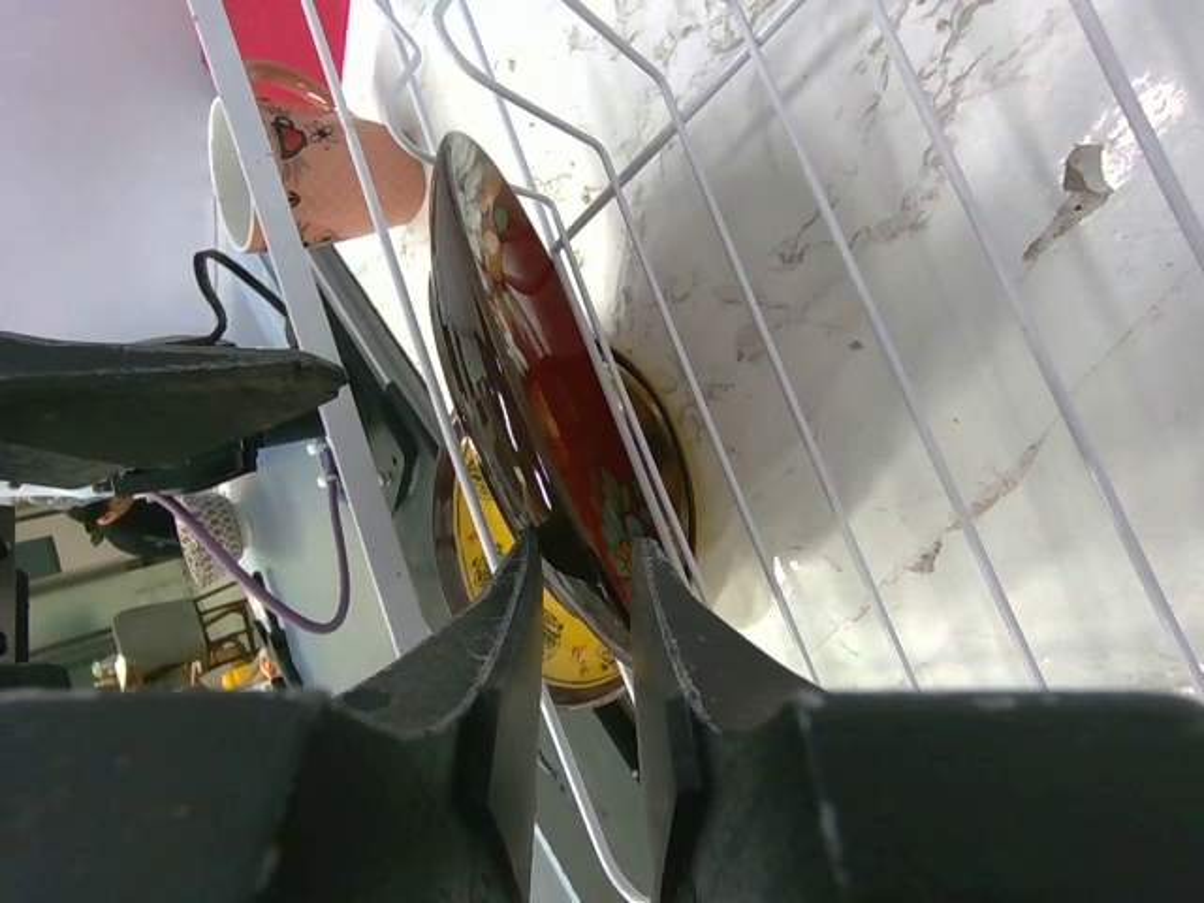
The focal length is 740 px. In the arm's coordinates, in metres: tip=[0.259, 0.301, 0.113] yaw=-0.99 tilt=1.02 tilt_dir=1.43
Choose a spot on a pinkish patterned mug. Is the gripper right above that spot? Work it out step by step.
Pinkish patterned mug: at (311, 142)
Spot straight below the gripper: (862, 463)
Error right in the image ≈ -0.245 m
Error up in the image ≈ 0.107 m
Image right, in the arm's axes = (cos(yaw), sin(yaw)) = (cos(-0.99), sin(-0.99)) = (0.549, -0.836)
Image up, in the arm's axes = (-sin(yaw), cos(yaw)) = (0.836, 0.549)
Move = error right × image right + error up × image up = -0.245 × (0.549, -0.836) + 0.107 × (0.836, 0.549) = (-0.045, 0.264) m
Target = tip + move = (0.259, 0.301) + (-0.045, 0.264) = (0.214, 0.565) m
Length of the move = √((-0.045)² + 0.264²) = 0.268 m
Lined up (within 0.02 m)? 0.268 ≥ 0.02, so no
